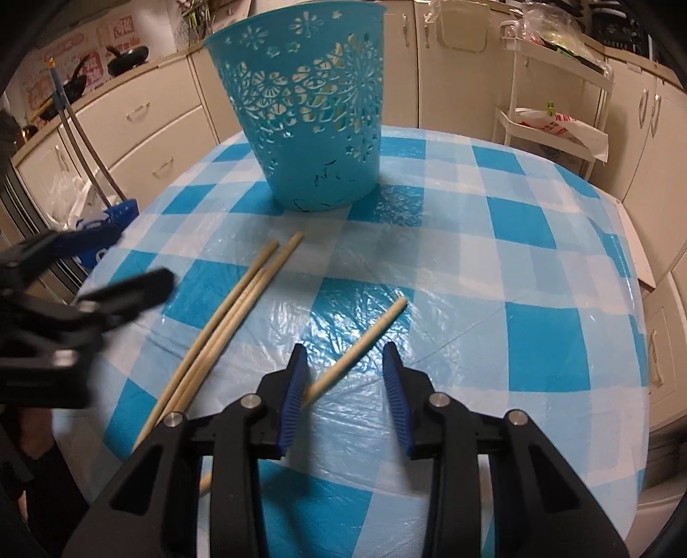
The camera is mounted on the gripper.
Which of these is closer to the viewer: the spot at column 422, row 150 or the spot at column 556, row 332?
The spot at column 556, row 332 is closer to the camera.
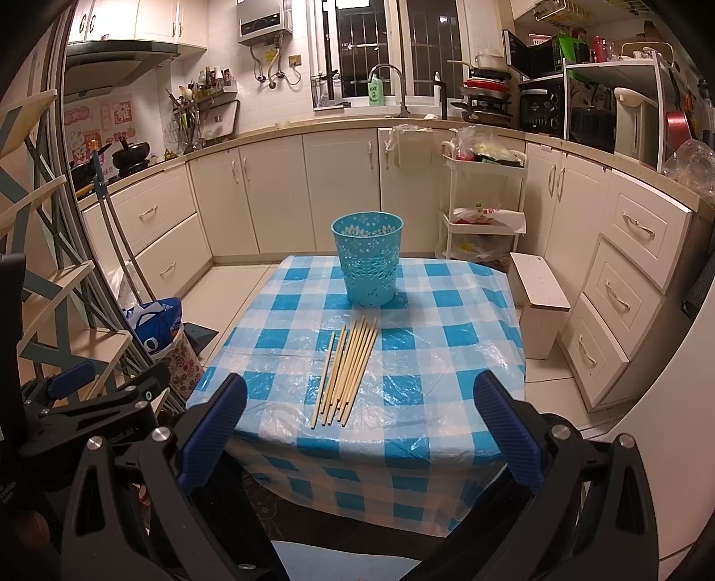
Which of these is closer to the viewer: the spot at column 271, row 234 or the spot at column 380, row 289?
The spot at column 380, row 289 is closer to the camera.
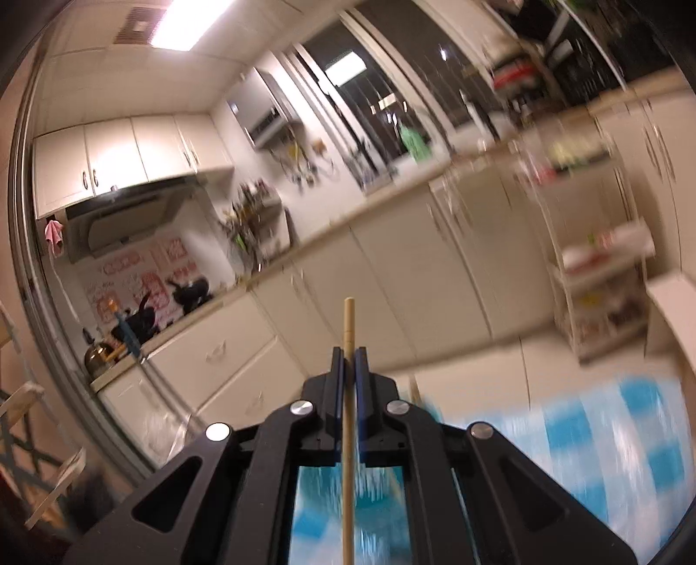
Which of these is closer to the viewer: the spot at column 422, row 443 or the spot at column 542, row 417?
The spot at column 422, row 443 is closer to the camera.
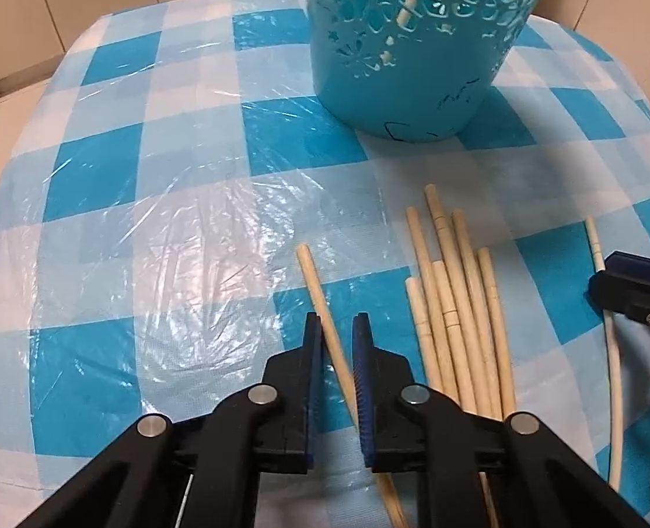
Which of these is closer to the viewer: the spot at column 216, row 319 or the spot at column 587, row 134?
The spot at column 216, row 319 is closer to the camera.
